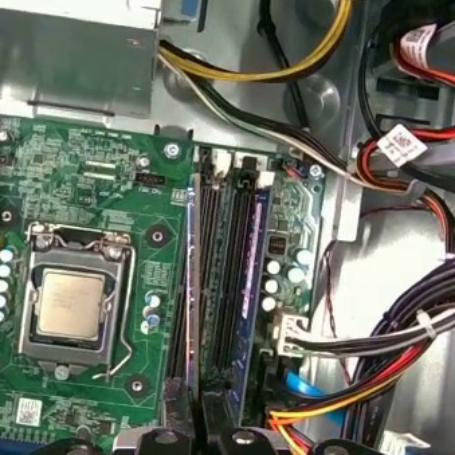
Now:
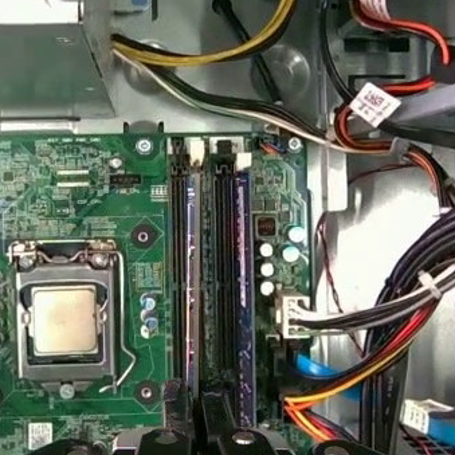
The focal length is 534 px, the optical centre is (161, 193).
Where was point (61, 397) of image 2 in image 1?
[54, 378]
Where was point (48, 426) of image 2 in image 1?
[38, 403]
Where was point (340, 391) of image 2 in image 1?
[324, 412]
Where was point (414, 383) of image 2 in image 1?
[393, 417]
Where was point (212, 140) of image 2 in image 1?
[238, 155]
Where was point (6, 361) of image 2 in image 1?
[7, 335]
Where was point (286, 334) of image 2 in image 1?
[280, 351]
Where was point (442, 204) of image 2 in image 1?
[448, 250]
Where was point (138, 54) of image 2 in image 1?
[181, 62]
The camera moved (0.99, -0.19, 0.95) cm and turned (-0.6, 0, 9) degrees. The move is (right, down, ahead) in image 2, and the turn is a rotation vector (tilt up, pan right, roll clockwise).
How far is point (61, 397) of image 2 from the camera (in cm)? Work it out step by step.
Match in image 1: (54, 378)
Lens distortion: small
Without the rotation = (54, 378) rotated by (0.6, 0, -9) degrees = (84, 386)
Shift in x = 84 − 61 = 23 px
Pixels from centre = 84 − 161 = -77 px
Depth = (focal length × move right − pixels from centre × move ahead) ÷ shift = (534 × 0.99 − (-77) × 0.95) ÷ 23 = (528.66 − (-73.15)) ÷ 23 = 601.81 ÷ 23 = 26.2 cm
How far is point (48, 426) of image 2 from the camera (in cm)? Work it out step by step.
Match in image 1: (38, 403)
Lens distortion: small
Without the rotation = (38, 403) rotated by (0.6, 0, -9) degrees = (72, 413)
Shift in x = 72 − 48 = 24 px
Pixels from centre = 72 − 161 = -89 px
Depth = (focal length × move right − pixels from centre × move ahead) ÷ shift = (534 × 0.99 − (-89) × 0.95) ÷ 24 = (528.66 − (-84.55)) ÷ 24 = 613.21 ÷ 24 = 25.6 cm
